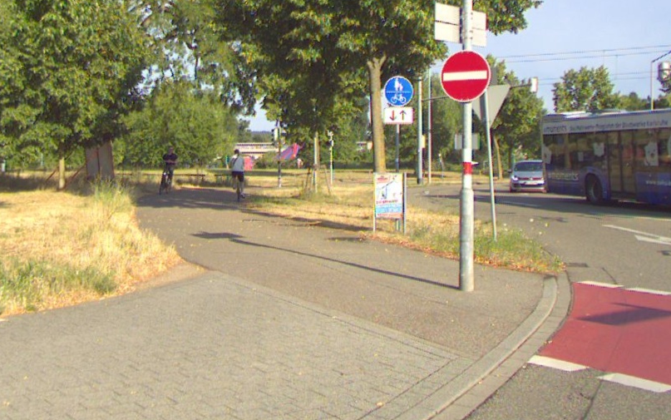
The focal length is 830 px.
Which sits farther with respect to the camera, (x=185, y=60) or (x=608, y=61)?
(x=608, y=61)

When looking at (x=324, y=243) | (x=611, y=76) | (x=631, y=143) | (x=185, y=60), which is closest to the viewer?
(x=324, y=243)

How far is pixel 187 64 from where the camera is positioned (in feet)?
133

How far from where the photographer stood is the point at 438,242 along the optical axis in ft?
48.6

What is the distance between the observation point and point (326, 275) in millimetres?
10821

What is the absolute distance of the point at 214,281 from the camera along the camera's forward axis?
992 centimetres

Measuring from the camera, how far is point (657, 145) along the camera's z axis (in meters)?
25.5

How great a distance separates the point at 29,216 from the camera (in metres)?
18.0

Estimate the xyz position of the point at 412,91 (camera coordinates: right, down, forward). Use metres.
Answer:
(1.51, -2.32, 17.33)

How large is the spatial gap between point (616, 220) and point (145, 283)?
570 inches

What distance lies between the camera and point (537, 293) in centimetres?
1022

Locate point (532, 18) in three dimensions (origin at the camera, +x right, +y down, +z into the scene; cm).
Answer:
(404, -390, 1835)

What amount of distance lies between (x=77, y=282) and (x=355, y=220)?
11061mm

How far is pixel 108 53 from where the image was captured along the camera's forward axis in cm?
2931

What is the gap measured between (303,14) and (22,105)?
47.0 ft

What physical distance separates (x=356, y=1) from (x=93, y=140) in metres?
14.5

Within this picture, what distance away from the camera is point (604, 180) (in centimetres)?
2826

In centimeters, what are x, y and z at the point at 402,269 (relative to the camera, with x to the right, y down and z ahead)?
(86, 77, 1181)

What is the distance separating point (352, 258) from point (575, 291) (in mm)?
3296

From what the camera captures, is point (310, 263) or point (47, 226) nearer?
point (310, 263)

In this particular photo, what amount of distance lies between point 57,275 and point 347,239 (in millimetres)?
7555

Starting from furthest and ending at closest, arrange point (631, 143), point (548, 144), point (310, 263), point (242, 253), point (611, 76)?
point (611, 76)
point (548, 144)
point (631, 143)
point (242, 253)
point (310, 263)

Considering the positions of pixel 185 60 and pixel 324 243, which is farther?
pixel 185 60
